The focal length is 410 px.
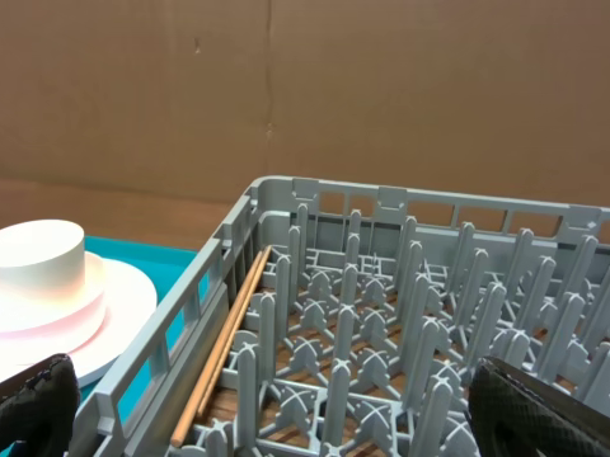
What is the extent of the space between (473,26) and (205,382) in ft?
1.607

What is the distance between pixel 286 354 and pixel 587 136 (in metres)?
0.463

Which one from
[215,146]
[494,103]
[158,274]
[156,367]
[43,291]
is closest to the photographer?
[156,367]

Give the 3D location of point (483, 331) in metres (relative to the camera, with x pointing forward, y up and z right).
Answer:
(0.330, -0.080, 0.137)

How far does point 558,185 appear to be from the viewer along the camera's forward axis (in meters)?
0.563

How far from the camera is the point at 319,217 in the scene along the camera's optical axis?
45.4 cm

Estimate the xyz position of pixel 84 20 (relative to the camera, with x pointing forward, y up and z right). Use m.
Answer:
(0.559, 0.297, -0.315)

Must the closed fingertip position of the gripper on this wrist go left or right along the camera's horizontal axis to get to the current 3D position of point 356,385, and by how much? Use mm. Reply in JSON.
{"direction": "right", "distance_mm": 46}

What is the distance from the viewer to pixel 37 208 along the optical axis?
58.8 centimetres

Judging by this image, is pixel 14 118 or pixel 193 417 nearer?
pixel 193 417

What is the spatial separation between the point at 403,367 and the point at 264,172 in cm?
36.3

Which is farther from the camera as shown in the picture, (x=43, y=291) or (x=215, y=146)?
(x=215, y=146)

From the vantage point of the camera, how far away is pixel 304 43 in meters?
0.530

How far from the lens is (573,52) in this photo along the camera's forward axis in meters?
0.499

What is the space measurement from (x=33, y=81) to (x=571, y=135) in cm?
77.0

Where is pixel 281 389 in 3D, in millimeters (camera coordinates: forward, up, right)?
(315, -123, -18)

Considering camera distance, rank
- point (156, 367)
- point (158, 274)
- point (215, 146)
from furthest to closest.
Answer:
point (215, 146), point (158, 274), point (156, 367)

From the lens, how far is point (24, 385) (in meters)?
0.073

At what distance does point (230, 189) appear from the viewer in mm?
632

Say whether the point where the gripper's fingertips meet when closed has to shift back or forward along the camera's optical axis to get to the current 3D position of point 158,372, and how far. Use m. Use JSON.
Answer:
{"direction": "forward", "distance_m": 0.150}

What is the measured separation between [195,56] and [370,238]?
1.145 feet

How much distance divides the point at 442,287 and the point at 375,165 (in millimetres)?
216

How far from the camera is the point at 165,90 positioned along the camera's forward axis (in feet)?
1.910

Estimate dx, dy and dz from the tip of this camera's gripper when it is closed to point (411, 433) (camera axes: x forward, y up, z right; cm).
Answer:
(18.7, -10.3, 7.8)

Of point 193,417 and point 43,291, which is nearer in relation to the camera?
point 193,417

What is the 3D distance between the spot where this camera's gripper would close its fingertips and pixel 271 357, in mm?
221

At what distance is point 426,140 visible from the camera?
1.845ft
